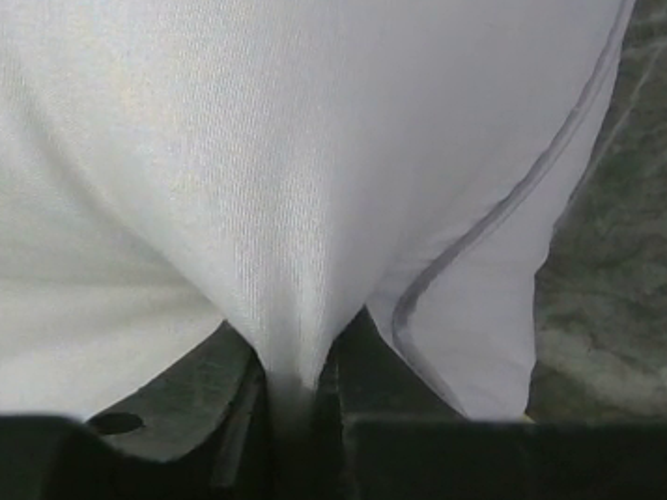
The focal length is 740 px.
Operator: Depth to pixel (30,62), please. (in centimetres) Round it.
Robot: 11 cm
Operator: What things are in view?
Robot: White fabric, dark gripper jaws, dark mottled surface
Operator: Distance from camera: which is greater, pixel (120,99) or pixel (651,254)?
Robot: pixel (651,254)
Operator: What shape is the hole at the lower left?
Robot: Oval
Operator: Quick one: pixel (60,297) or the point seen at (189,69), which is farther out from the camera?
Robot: pixel (60,297)
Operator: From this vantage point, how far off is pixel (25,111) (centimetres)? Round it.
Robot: 12 cm
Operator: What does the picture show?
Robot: A close-up of white fabric pinched and gathered between dark gripper jaws, above a dark grey-green mottled surface.
